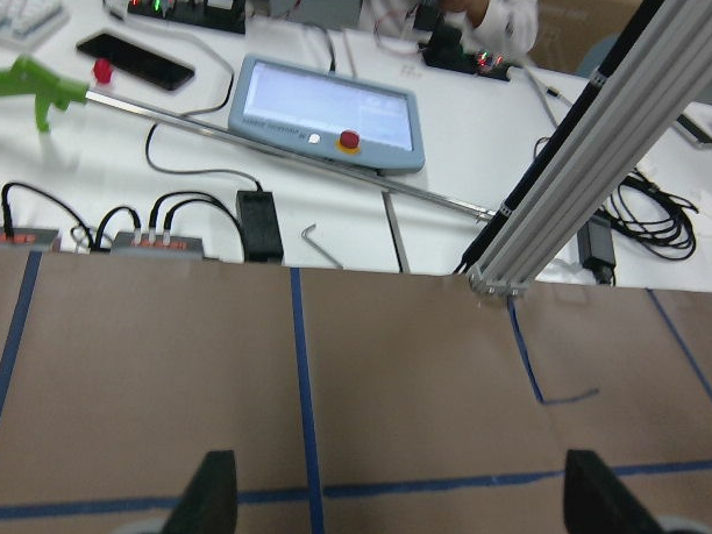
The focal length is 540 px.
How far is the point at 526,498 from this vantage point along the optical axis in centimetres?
47.7

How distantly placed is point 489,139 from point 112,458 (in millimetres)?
705

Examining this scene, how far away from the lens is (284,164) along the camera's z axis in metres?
0.73

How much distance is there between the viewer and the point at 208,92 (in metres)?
0.77

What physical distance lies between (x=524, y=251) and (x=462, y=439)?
0.663 feet

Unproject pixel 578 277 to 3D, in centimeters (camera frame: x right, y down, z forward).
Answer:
(27.7, 1.3, 66.7)

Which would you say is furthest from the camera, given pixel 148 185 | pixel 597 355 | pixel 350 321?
pixel 148 185

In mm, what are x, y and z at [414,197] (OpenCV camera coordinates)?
(80, -95, 736)

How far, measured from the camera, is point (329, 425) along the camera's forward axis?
1.517ft

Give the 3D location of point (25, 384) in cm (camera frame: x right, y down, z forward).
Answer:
(-25.5, 9.1, 41.8)

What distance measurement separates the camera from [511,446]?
494mm

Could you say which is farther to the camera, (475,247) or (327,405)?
(475,247)

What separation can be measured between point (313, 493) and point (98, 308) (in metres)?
0.24

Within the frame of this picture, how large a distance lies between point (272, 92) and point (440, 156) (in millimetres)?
267

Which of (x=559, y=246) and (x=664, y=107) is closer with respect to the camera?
(x=664, y=107)

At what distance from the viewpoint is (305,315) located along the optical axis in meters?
0.50

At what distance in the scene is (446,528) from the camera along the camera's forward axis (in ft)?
1.48

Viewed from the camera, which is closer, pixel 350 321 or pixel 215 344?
pixel 215 344

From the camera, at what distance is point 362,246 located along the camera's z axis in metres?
0.66

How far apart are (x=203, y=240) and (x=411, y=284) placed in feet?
0.76

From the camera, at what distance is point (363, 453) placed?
0.46 meters

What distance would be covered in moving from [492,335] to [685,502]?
0.794 feet

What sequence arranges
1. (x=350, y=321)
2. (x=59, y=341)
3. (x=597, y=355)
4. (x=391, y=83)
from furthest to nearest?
(x=391, y=83)
(x=597, y=355)
(x=350, y=321)
(x=59, y=341)
